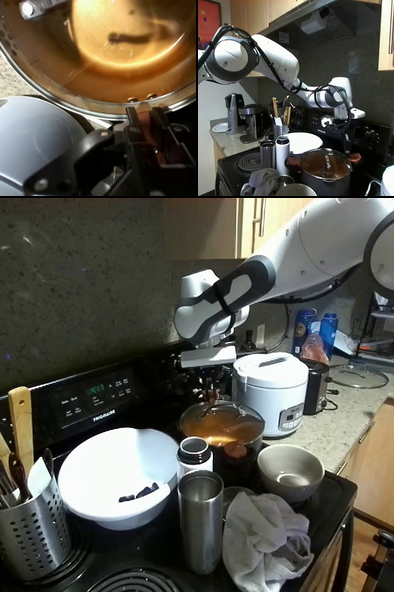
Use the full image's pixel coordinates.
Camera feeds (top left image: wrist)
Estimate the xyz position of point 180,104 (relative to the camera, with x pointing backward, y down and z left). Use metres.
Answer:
(-0.170, 0.006, -0.072)

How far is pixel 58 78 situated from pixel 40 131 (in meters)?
0.132

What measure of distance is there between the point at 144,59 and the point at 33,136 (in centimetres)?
19.9

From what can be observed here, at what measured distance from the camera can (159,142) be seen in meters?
0.145

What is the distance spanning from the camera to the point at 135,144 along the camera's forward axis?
10.2 centimetres

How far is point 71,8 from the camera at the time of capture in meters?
0.280

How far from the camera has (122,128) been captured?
0.137 metres

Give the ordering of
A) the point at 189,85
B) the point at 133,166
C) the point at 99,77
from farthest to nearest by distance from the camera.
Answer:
the point at 99,77 > the point at 189,85 > the point at 133,166

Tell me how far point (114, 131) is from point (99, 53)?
18.8 cm

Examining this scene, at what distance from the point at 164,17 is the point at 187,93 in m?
0.145

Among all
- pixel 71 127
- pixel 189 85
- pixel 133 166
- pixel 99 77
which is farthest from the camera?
pixel 71 127

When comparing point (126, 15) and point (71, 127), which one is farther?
point (71, 127)

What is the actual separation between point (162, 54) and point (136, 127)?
7.31 inches

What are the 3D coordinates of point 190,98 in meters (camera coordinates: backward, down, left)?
(-0.168, 0.000, -0.080)

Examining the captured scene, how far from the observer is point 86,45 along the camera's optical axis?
29.5 cm

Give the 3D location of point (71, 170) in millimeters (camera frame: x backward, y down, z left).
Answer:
(-92, 33, 12)

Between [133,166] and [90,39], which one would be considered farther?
[90,39]

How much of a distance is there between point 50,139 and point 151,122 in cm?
20.1

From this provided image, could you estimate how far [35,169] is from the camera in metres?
0.257

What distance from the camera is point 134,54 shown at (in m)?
0.292

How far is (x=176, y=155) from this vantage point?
0.366 ft

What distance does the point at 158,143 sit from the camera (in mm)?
145
